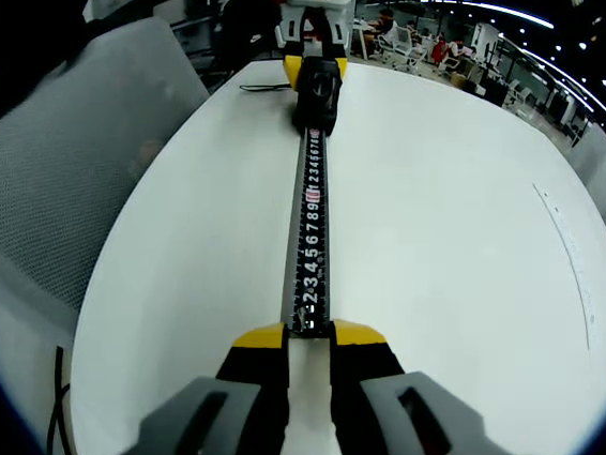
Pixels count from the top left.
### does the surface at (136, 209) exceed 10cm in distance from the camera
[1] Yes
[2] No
[1] Yes

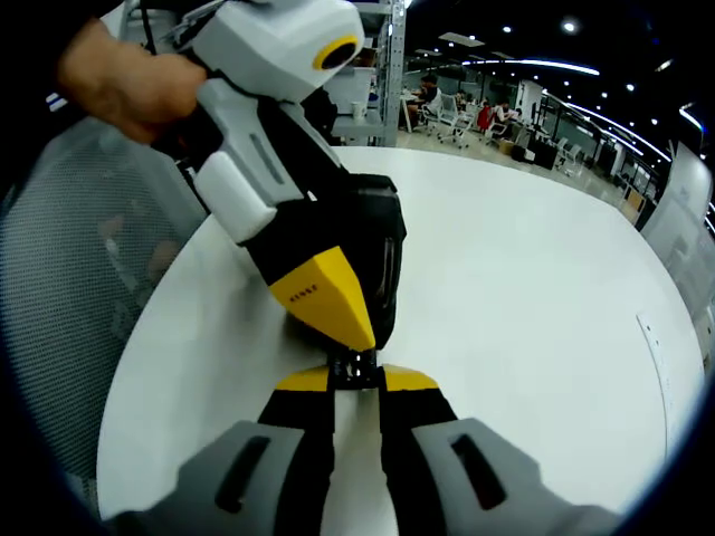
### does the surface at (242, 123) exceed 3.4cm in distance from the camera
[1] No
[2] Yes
[2] Yes

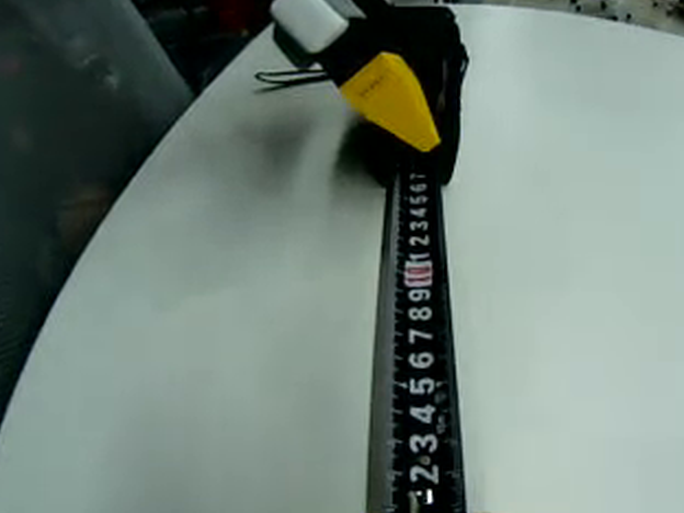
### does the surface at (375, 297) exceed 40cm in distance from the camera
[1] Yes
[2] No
[2] No

